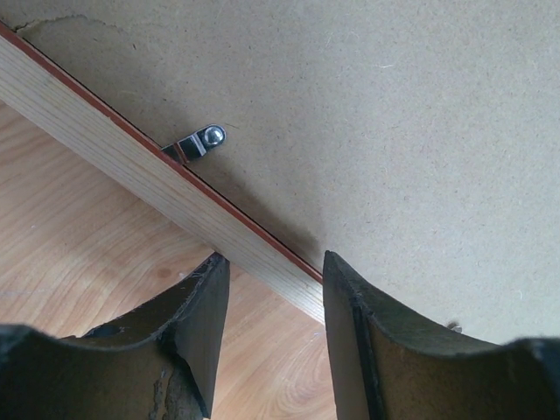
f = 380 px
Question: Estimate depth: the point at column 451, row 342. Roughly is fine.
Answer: 6 centimeters.

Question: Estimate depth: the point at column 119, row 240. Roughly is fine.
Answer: 14 centimeters.

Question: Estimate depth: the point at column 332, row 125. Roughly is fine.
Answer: 14 centimeters.

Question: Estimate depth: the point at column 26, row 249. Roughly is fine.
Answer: 14 centimeters.

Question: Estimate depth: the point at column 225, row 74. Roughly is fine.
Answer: 12 centimeters.

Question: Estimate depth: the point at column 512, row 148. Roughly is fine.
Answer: 16 centimeters.

